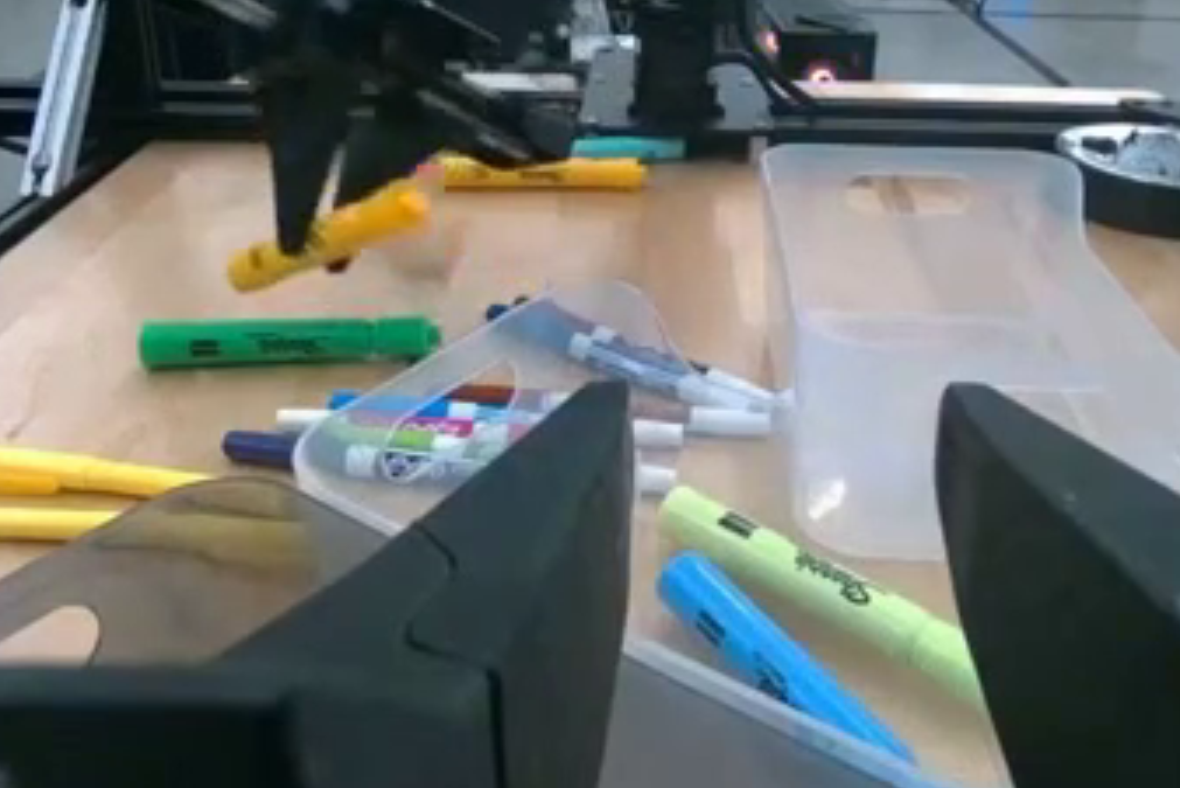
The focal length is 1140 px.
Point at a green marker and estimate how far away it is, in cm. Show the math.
Position in the image: (215, 344)
Edges: (141, 347), (439, 337)
Span in the image = √((439 − 141)² + (347 − 337)²) = 298 px
Real span ≈ 12.4 cm
Distance from the camera = focal length × real span / span in the image = 1140 × 12.4 / 298 = 47.4 cm
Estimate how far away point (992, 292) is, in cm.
54.7
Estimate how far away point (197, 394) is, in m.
0.467
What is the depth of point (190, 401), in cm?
46.1
